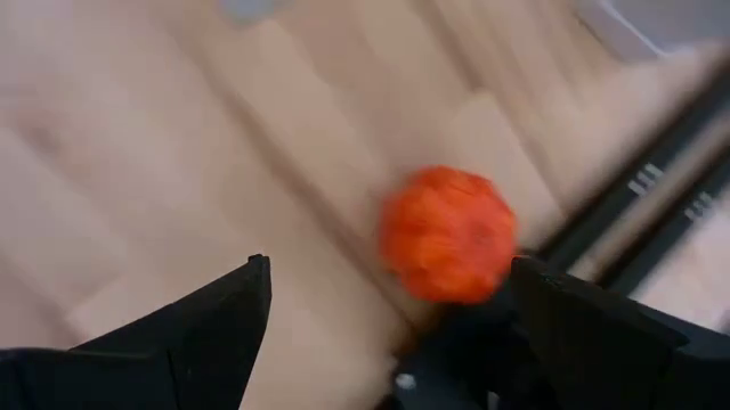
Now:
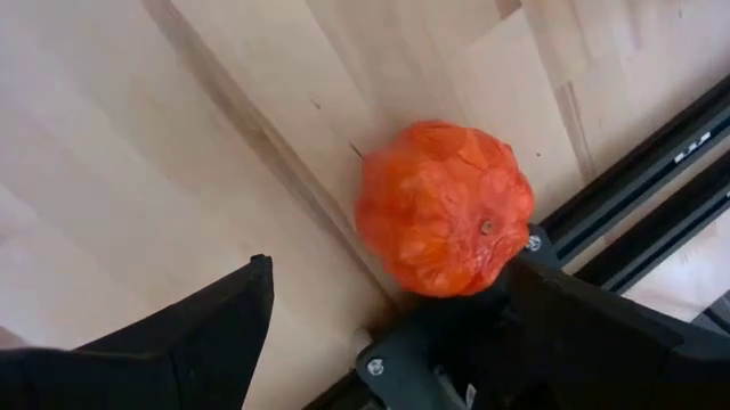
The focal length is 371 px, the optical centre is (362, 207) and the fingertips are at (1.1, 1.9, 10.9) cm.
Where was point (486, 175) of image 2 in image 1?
[474, 198]
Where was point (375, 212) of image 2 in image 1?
[393, 235]
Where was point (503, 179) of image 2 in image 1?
[488, 200]
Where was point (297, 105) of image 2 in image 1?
[331, 166]
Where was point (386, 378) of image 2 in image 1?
[416, 393]
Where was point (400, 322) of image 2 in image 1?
[422, 343]
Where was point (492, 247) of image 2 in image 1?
[487, 254]
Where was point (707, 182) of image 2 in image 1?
[667, 209]
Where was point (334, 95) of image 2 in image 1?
[357, 159]
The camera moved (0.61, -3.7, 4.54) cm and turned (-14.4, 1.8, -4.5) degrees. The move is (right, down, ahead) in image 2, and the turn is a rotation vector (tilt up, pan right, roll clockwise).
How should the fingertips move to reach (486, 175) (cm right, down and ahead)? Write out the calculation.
In image 1: (474, 198)
Lens distortion: small
Corrected for the turn = (474, 198) rotated by (14.4, -1.8, 4.5) degrees = (469, 112)
Parallax in y = 112 - 175 = -63 px
Pixels from centre = 112 - 207 = -95 px
Depth = (focal length × move down - pixels from centre × move ahead) / parallax = (371 × (-3.7) - (-95) × 4.54) / (-63) = (-1372.7 - (-431.3)) / (-63) = -941.4 / (-63) = 14.9 cm
Right of the camera = (x - centre x) × depth / focal length = (486 - 362) × 14.9 / 371 = 5.0 cm
Down from the camera = (y - centre y) × depth / focal length = (175 - 207) × 14.9 / 371 = -1.3 cm
From the fingertips = (right, down, depth) - fingertips = (5.0, -1.3, 14.9) - (1.1, 1.9, 10.9) = (3.9, -3.2, 4.0) cm
Between the fingers? no
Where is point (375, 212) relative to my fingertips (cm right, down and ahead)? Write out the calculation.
In image 1: (393, 235)
Lens distortion: small
Corrected for the turn = (393, 235) rotated by (14.4, -1.8, 4.5) degrees = (383, 143)
Parallax in y = 143 - 212 = -69 px
Pixels from centre = 143 - 207 = -64 px
Depth = (focal length × move down - pixels from centre × move ahead) / parallax = (371 × (-3.7) - (-64) × 4.54) / (-69) = (-1372.7 - (-290.56)) / (-69) = -1082.14 / (-69) = 15.7 cm
Right of the camera = (x - centre x) × depth / focal length = (375 - 362) × 15.7 / 371 = 0.6 cm
Down from the camera = (y - centre y) × depth / focal length = (212 - 207) × 15.7 / 371 = 0.2 cm
From the fingertips = (right, down, depth) - fingertips = (0.6, 0.2, 15.7) - (1.1, 1.9, 10.9) = (-0.5, -1.7, 4.8) cm
Between the fingers? no
